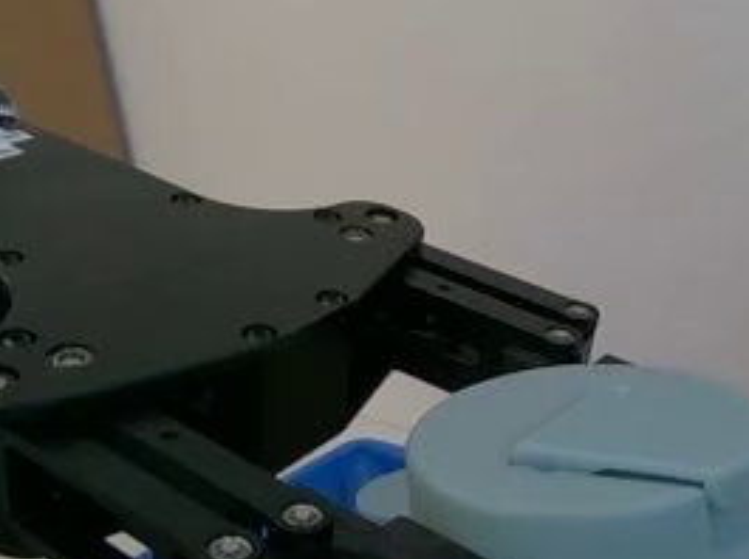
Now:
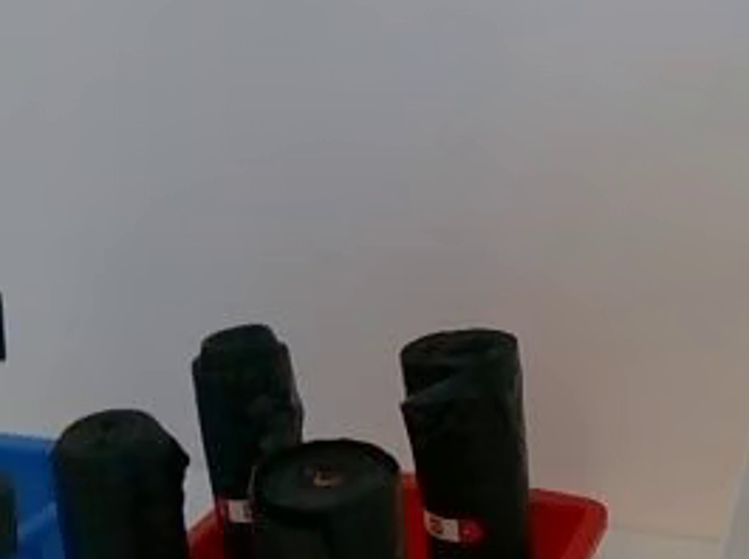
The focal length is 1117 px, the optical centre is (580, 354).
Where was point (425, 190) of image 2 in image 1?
out of view
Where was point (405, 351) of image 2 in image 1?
out of view
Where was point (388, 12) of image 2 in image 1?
out of view
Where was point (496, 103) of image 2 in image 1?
out of view
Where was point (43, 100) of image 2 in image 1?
[536, 140]
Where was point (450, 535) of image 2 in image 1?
out of view
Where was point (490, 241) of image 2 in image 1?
out of view
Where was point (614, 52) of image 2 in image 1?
out of view
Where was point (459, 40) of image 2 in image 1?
out of view
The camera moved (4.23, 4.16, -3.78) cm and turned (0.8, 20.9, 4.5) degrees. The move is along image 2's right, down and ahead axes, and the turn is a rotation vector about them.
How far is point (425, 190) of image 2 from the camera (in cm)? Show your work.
In image 1: out of view, so can't triangulate
Depth ≈ 58.7 cm
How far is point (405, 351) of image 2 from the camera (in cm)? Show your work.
In image 1: out of view, so can't triangulate
Depth ≈ 44.4 cm
